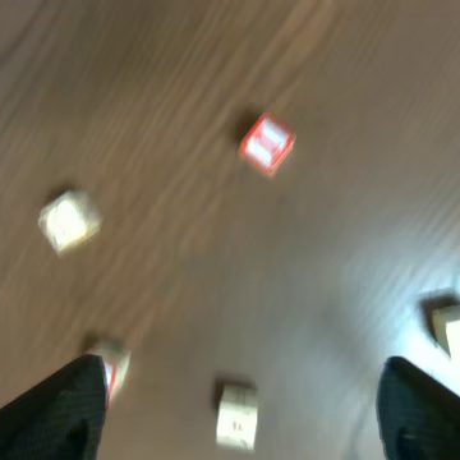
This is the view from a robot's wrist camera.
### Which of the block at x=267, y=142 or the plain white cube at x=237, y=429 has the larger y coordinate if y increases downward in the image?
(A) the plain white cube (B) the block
A

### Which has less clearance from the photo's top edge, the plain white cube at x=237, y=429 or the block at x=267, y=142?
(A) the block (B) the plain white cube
A

